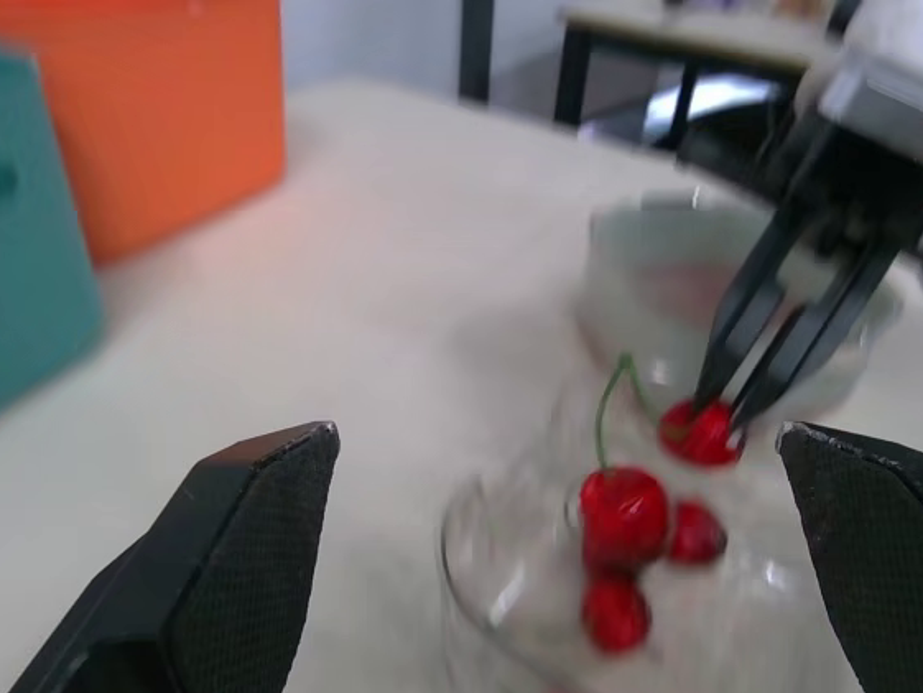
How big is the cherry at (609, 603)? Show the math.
True span ≈ 3.0 cm
Opposite edges: (597, 578), (632, 648)
Apparent span = √((632 - 597)² + (648 - 578)²) = 78 px
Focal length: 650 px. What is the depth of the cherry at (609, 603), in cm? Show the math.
Distance = focal length · true span / apparent span = 650 · 3.0 / 78 = 25.0 cm
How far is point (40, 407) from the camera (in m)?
0.361
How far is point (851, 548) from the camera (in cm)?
8.3
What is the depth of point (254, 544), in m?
0.069
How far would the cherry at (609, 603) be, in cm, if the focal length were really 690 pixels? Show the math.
Distance = focal length · true span / apparent span = 690 · 3.0 / 78 = 26.5 cm
